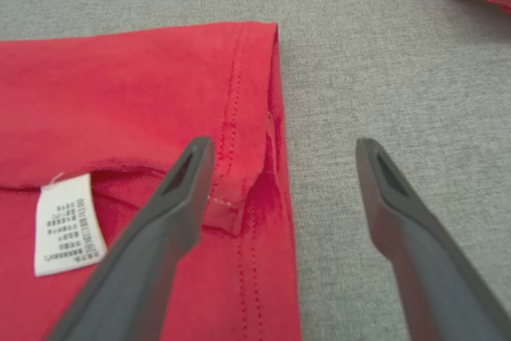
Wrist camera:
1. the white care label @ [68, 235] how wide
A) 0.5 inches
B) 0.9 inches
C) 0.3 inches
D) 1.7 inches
B)
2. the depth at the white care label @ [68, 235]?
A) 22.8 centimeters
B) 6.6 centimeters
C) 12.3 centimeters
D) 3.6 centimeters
C)
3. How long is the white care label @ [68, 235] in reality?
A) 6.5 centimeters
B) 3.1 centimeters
B)
